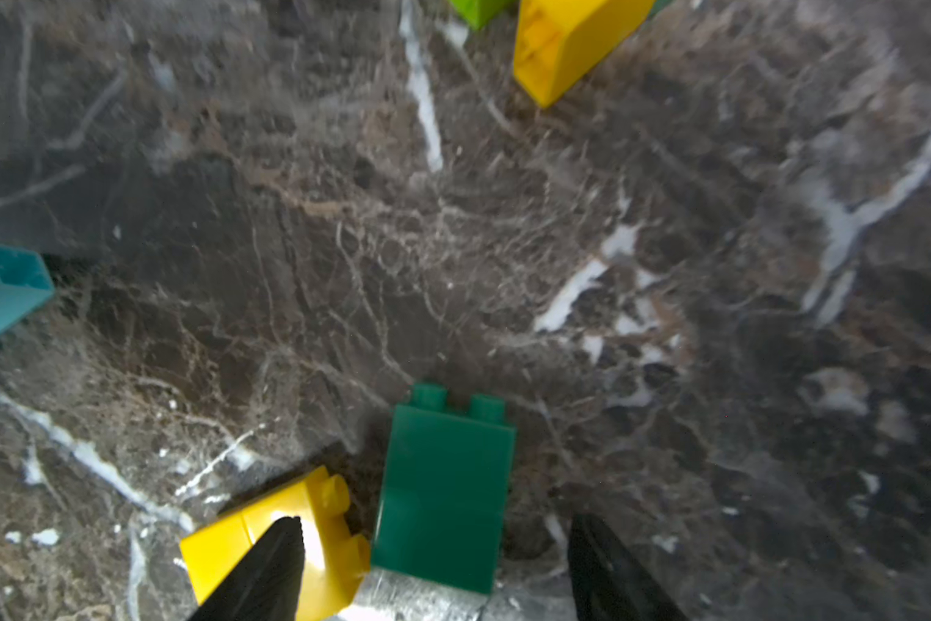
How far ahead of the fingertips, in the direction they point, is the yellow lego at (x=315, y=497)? 1.4 cm from the fingertips.
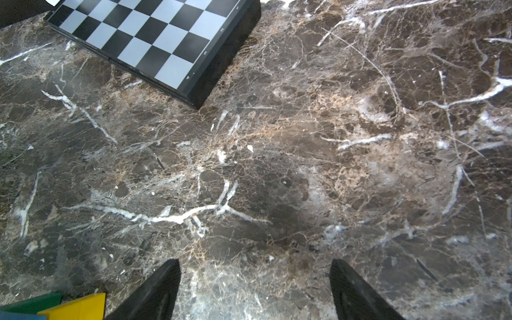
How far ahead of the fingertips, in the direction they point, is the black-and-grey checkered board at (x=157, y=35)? 18.7 cm from the fingertips.
